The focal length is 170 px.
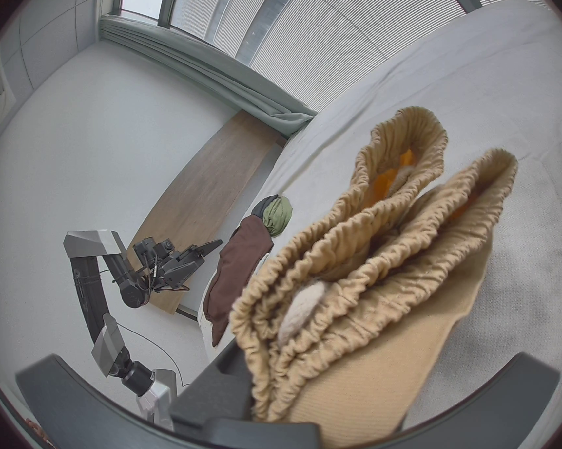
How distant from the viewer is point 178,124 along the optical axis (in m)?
0.981

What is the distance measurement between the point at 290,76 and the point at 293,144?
501 mm

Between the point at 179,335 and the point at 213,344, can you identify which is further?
the point at 179,335

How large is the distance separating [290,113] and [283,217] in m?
1.007

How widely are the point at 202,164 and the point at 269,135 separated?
0.600 meters

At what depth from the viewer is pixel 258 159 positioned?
3.903ft

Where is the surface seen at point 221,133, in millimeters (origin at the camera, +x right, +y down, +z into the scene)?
(-431, -654, 1093)

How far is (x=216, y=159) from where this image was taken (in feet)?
3.418

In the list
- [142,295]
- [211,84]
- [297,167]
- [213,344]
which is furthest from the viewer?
[211,84]

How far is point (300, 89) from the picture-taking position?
0.994m

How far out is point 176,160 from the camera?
3.102 ft

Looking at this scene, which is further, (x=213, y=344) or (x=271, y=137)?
(x=271, y=137)

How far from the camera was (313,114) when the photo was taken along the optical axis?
1.079 metres

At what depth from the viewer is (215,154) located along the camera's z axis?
104.7 cm

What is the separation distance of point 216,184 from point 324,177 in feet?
2.597

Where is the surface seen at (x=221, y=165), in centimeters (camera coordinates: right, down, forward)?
(-39.3, -38.4, 104.9)

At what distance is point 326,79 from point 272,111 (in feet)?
1.463

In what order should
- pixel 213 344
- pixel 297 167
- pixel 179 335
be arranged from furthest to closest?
1. pixel 179 335
2. pixel 297 167
3. pixel 213 344

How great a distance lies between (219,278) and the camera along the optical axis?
0.556 m

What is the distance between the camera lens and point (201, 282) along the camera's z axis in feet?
2.912

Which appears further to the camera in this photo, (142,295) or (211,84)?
(211,84)

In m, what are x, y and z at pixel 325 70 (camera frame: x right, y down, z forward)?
(0.277, -0.978, 0.818)

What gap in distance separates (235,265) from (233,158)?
0.855 meters
